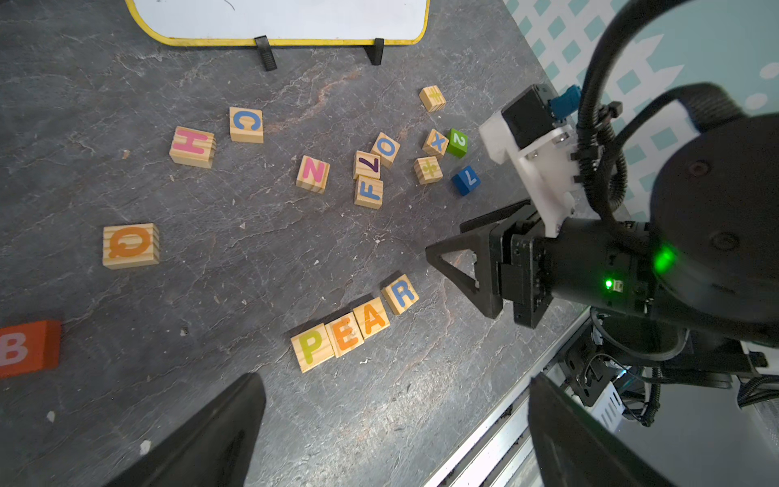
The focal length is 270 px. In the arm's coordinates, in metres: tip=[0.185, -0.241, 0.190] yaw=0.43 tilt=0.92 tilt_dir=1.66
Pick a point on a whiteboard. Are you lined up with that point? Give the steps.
Whiteboard: pixel (182, 22)
Spot straight below the gripper: (317, 367)
Offset right in the picture ≈ -0.158 m
Offset up in the picture ≈ 0.285 m
Picture right, in the arm's axes = (cos(yaw), sin(yaw)) = (cos(0.43), sin(0.43)) = (0.909, 0.417)
Picture up, in the arm's axes = (-sin(yaw), cos(yaw)) = (-0.417, 0.909)
Move = offset right · picture right + offset up · picture up = -0.158 · (0.909, 0.417) + 0.285 · (-0.417, 0.909) = (-0.262, 0.193) m
Goal = tip + move = (0.185, -0.241) + (-0.262, 0.193) = (-0.077, -0.048) m
Length of the move = √((-0.262)² + 0.193²) = 0.325 m
Lined up (within 0.02 m)? 0.325 ≥ 0.02, so no
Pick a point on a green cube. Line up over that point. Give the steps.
Green cube: pixel (458, 139)
Spot straight below the gripper: (317, 367)
Offset right in the picture ≈ 0.173 m
Offset up in the picture ≈ 0.279 m
Picture right, in the arm's axes = (cos(yaw), sin(yaw)) = (cos(0.43), sin(0.43)) = (0.909, 0.417)
Picture up, in the arm's axes = (-sin(yaw), cos(yaw)) = (-0.417, 0.909)
Move = offset right · picture right + offset up · picture up = 0.173 · (0.909, 0.417) + 0.279 · (-0.417, 0.909) = (0.041, 0.326) m
Goal = tip + move = (0.185, -0.241) + (0.041, 0.326) = (0.226, 0.085) m
Length of the move = √(0.041² + 0.326²) = 0.329 m
Already lined up (within 0.02 m)? 0.329 ≥ 0.02, so no
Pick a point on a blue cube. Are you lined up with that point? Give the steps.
Blue cube: pixel (466, 179)
Spot straight below the gripper: (317, 367)
Offset right in the picture ≈ 0.181 m
Offset up in the picture ≈ 0.217 m
Picture right, in the arm's axes = (cos(yaw), sin(yaw)) = (cos(0.43), sin(0.43)) = (0.909, 0.417)
Picture up, in the arm's axes = (-sin(yaw), cos(yaw)) = (-0.417, 0.909)
Move = offset right · picture right + offset up · picture up = 0.181 · (0.909, 0.417) + 0.217 · (-0.417, 0.909) = (0.074, 0.273) m
Goal = tip + move = (0.185, -0.241) + (0.074, 0.273) = (0.259, 0.032) m
Length of the move = √(0.074² + 0.273²) = 0.283 m
Lined up (within 0.02 m)? 0.283 ≥ 0.02, so no
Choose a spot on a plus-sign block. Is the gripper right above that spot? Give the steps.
Plus-sign block: pixel (426, 166)
Spot straight below the gripper: (317, 367)
Offset right in the picture ≈ 0.117 m
Offset up in the picture ≈ 0.222 m
Picture right, in the arm's axes = (cos(yaw), sin(yaw)) = (cos(0.43), sin(0.43)) = (0.909, 0.417)
Picture up, in the arm's axes = (-sin(yaw), cos(yaw)) = (-0.417, 0.909)
Move = offset right · picture right + offset up · picture up = 0.117 · (0.909, 0.417) + 0.222 · (-0.417, 0.909) = (0.014, 0.251) m
Goal = tip + move = (0.185, -0.241) + (0.014, 0.251) = (0.199, 0.010) m
Length of the move = √(0.014² + 0.251²) = 0.251 m
Lined up (within 0.02 m)? 0.251 ≥ 0.02, so no
